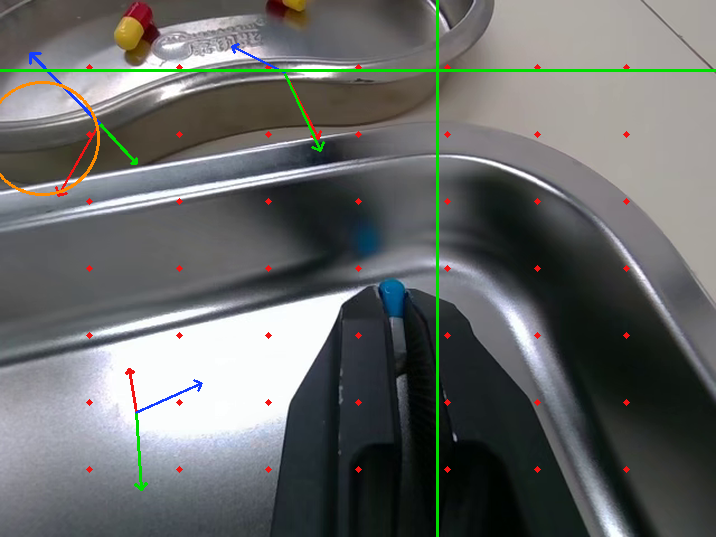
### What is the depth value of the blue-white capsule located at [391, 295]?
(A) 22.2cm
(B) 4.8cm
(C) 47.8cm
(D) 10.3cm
(D)

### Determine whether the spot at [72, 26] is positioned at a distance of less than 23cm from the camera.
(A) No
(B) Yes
(B)

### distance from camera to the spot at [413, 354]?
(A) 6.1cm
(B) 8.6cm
(B)

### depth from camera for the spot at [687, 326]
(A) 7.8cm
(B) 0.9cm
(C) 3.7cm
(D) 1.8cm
(A)

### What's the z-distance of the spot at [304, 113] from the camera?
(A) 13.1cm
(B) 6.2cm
(A)

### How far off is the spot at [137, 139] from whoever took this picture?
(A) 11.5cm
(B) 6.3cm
(A)

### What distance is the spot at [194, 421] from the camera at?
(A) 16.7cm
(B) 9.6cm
(B)

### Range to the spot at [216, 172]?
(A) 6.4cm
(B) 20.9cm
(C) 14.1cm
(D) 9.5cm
(D)

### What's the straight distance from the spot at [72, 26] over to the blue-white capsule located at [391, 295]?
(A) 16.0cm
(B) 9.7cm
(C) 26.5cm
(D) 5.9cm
(A)

